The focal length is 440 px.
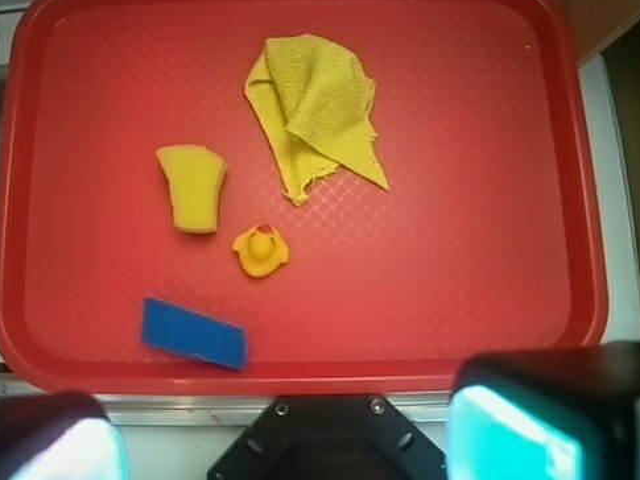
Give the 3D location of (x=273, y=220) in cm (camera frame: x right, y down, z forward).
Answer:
(-3.1, -1.3, 29.3)

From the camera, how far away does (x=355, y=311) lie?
0.29m

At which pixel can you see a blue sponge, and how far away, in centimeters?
[194, 331], 26.4 centimeters

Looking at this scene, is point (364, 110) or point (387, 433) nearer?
point (387, 433)

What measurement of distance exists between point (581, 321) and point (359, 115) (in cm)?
20.5

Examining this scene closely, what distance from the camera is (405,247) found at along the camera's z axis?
299mm

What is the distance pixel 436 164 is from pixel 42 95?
0.930 feet

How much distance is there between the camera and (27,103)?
282mm

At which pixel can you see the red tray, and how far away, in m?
(471,318), 0.298 m

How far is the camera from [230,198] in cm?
29.2

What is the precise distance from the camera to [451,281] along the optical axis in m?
0.30

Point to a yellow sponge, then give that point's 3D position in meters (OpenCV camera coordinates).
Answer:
(194,189), at (-0.078, -0.032, 0.269)

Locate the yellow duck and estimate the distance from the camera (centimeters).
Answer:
(261, 251), 27.4 centimeters

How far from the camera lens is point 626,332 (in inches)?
12.55

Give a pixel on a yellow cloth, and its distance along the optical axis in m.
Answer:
[313,114], 0.271 m

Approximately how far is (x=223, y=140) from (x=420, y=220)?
0.479ft

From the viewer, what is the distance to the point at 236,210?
292 millimetres

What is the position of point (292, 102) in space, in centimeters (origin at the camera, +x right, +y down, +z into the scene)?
(-1.8, -9.0, 28.5)

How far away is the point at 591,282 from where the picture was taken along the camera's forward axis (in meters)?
0.30

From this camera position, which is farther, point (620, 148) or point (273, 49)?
point (620, 148)

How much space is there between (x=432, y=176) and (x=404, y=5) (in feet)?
0.43

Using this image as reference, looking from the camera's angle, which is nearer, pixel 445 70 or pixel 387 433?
pixel 387 433
